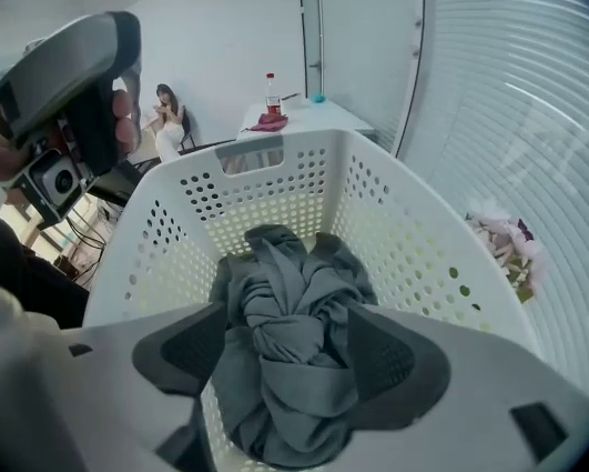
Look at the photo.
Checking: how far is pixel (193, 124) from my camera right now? ~1958 millimetres.
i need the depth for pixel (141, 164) ~2013 millimetres.
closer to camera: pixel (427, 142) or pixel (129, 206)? Pixel (129, 206).
